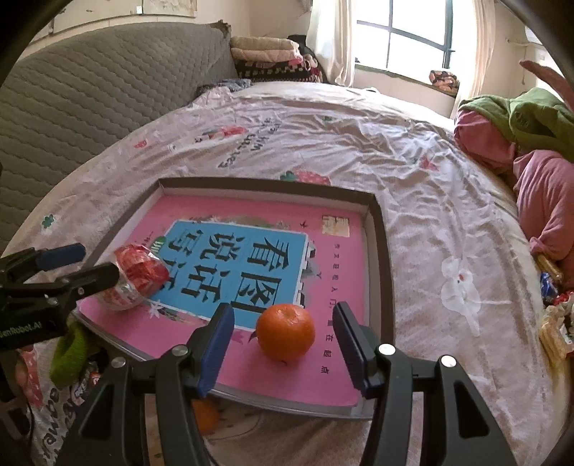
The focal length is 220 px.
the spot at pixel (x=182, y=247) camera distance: 22.4 cm
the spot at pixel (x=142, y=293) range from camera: 16.2 cm
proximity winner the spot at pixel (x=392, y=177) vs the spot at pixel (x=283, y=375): the spot at pixel (x=283, y=375)
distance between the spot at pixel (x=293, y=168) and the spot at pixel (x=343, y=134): 20.8 cm
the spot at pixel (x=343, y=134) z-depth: 43.8 cm
